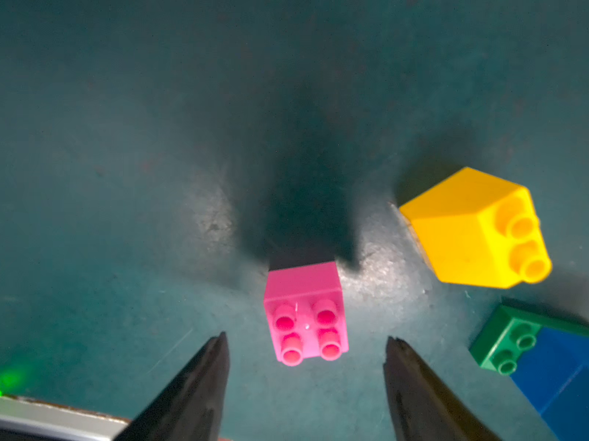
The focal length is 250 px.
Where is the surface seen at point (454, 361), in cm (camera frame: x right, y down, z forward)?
(8.7, 7.2, 13.2)

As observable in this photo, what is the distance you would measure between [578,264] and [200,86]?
0.180 metres

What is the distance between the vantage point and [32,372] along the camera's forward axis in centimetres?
14.0

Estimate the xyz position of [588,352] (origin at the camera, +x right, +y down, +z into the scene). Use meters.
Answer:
(0.127, 0.053, 0.101)

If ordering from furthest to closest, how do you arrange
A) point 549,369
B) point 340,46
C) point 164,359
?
point 164,359
point 549,369
point 340,46

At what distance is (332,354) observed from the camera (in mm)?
101

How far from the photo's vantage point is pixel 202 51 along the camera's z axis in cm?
8.5

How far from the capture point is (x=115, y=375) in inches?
5.51

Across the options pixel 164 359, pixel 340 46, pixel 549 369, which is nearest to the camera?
pixel 340 46

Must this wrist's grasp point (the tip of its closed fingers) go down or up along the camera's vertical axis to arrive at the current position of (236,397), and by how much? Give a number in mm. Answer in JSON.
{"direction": "down", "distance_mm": 46}

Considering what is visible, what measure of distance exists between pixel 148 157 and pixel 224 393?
8.7 cm

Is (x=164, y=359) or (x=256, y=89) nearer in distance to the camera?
(x=256, y=89)

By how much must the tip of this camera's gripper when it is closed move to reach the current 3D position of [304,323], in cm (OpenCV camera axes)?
(-0.1, -0.9, 0.4)

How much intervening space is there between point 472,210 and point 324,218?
53mm

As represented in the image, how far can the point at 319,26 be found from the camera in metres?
0.081

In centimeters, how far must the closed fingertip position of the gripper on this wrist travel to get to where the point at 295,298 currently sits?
2.0

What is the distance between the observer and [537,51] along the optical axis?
0.265 feet

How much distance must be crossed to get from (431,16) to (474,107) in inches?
1.33

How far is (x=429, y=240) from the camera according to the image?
9.2 centimetres

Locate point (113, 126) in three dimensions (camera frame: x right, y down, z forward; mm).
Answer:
(-67, -33, 95)

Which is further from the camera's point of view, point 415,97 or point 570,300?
point 570,300

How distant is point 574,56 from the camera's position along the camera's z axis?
0.265 feet

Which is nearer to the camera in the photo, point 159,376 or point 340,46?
point 340,46

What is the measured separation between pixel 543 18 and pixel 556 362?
5.04 inches

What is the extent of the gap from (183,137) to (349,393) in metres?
0.150

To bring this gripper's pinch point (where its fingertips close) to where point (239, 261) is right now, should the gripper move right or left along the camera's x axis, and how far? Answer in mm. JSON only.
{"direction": "left", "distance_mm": 30}

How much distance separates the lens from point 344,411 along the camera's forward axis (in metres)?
0.147
